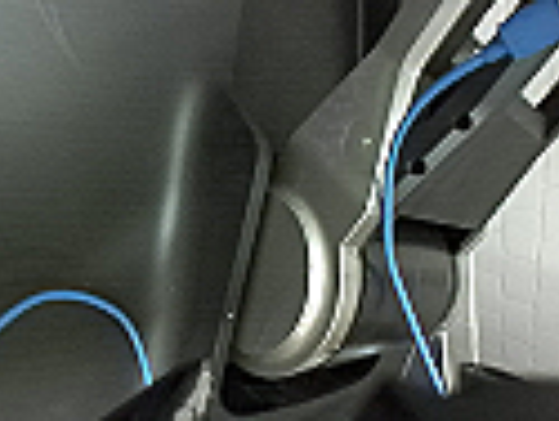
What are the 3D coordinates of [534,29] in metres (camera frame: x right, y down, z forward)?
(0.088, -0.063, 0.146)

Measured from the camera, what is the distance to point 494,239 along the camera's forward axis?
1.08 m

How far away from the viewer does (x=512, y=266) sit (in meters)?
1.08

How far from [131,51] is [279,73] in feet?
0.50

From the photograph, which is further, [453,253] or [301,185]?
[453,253]

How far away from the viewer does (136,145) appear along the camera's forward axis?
235 mm

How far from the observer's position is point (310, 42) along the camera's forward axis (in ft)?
1.25

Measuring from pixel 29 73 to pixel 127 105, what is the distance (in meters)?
0.05

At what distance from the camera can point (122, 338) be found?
9.44 inches

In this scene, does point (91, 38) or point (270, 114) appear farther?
point (270, 114)

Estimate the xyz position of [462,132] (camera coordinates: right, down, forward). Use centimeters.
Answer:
(8.9, -3.8, 20.3)

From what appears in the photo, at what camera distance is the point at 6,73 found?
18.7 cm

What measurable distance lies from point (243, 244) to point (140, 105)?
103mm

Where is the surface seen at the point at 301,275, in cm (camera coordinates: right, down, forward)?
(1.2, 3.6, 22.6)

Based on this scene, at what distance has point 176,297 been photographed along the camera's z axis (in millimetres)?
254

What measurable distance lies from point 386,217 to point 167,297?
0.14 meters

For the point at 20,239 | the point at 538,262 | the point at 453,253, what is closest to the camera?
the point at 20,239

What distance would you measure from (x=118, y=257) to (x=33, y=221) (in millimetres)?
51

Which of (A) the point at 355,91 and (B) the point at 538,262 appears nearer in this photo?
(A) the point at 355,91

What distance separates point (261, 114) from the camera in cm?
33.9

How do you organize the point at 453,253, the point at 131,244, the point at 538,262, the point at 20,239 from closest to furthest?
the point at 20,239 < the point at 131,244 < the point at 453,253 < the point at 538,262

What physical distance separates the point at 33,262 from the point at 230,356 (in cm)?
13.5

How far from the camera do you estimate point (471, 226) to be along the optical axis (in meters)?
0.28
